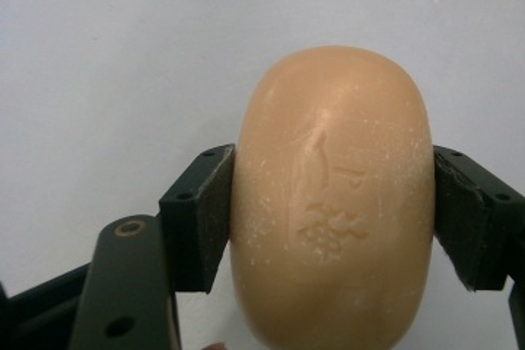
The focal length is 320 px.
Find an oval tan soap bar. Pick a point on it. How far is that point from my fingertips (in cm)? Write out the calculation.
Where the fingertips would meet: pixel (323, 161), depth ≈ 10.8 cm
Oval tan soap bar: pixel (331, 232), depth ≈ 8.0 cm
Ahead = object depth - fingertip depth = 8.0 - 10.8 = -2.8 cm
Right of the fingertips ≈ 0.1 cm
Down from the fingertips ≈ 1.9 cm
Straight-line distance = √(ahead² + right² + down²) = √((-2.8)² + 0.1² + 1.9²) = 3.4 cm
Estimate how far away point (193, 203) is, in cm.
7.3
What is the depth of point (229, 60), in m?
0.153
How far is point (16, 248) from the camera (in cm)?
13.8
